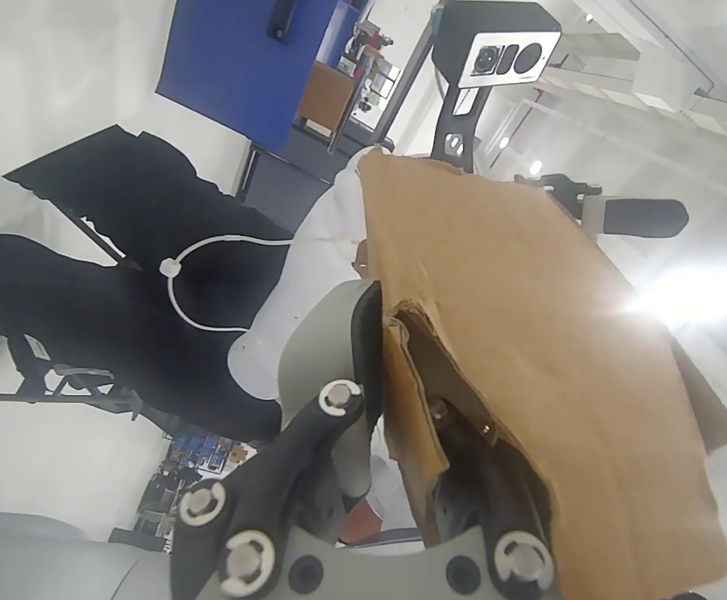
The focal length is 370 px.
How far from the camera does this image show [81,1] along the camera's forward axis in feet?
0.916

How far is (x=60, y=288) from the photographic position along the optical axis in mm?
645

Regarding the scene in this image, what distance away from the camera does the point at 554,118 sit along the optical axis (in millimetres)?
6526

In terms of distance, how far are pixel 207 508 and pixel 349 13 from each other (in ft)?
3.392

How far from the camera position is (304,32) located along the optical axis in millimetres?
473

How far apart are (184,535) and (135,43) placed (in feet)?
1.549

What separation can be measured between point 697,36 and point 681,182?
1.889 meters

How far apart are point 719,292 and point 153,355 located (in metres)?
6.264

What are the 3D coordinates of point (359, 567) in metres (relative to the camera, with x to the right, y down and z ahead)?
(-0.001, 0.045, 0.059)

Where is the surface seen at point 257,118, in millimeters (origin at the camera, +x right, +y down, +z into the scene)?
(-146, -250, 528)

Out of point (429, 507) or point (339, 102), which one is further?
point (339, 102)

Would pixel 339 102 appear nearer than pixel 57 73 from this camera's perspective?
No

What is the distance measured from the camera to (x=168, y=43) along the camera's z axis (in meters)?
0.445

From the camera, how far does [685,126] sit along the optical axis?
492.6cm

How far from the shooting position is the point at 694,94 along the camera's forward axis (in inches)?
181.21

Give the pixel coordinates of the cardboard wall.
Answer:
(527, 343)

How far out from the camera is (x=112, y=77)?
0.364 metres

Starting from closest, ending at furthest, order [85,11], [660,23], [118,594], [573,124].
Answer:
[85,11] → [118,594] → [660,23] → [573,124]
